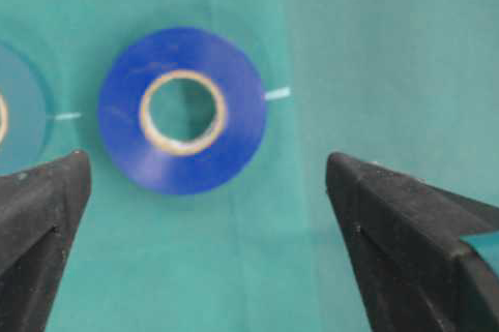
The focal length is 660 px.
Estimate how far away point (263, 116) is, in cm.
29.8
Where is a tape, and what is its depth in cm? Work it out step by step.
Location: (164, 164)
Edge pixels: (97, 111), (265, 111)
Span in pixels = 265 - 97 = 168 px
Physical span: about 7.5 cm
Distance from the camera = focal length * physical span / span in pixels = 660 * 7.5 / 168 = 29.5 cm
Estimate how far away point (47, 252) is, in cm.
13.1
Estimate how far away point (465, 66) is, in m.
0.33
